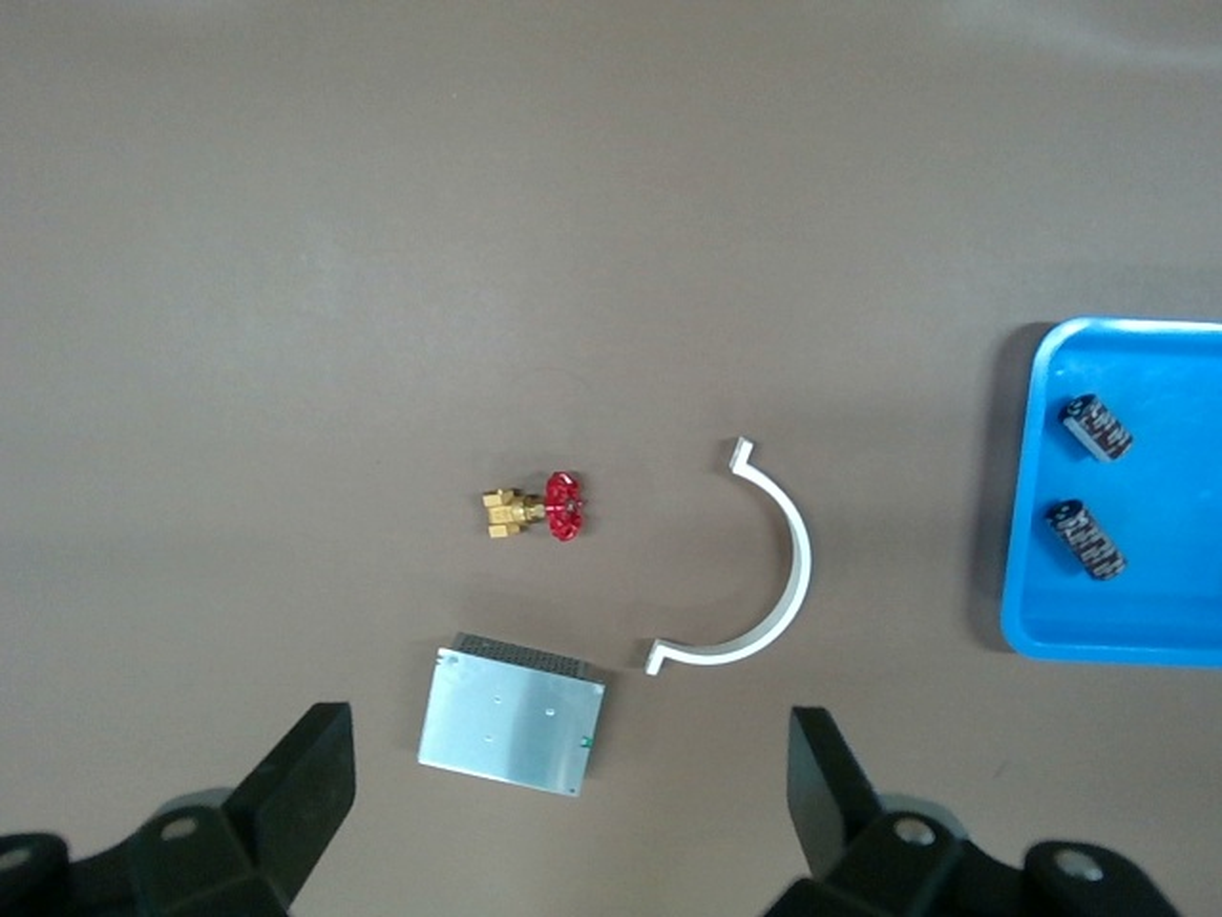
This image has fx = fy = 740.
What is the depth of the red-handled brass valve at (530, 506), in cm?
56.1
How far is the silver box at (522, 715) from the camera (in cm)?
56.8
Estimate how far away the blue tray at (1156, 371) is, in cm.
56.7
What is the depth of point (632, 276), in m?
0.558
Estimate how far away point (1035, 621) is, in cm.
58.8
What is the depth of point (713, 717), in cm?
60.7
